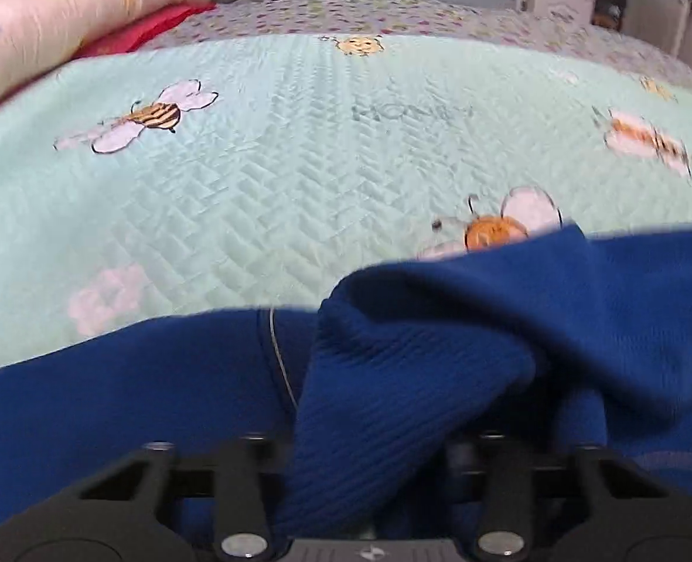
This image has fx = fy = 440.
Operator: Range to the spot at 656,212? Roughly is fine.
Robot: 29 cm
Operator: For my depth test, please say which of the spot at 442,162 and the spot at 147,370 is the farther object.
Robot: The spot at 442,162
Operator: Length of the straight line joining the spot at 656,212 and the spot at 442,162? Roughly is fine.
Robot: 19 cm
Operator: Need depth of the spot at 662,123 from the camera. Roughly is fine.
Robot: 48 cm
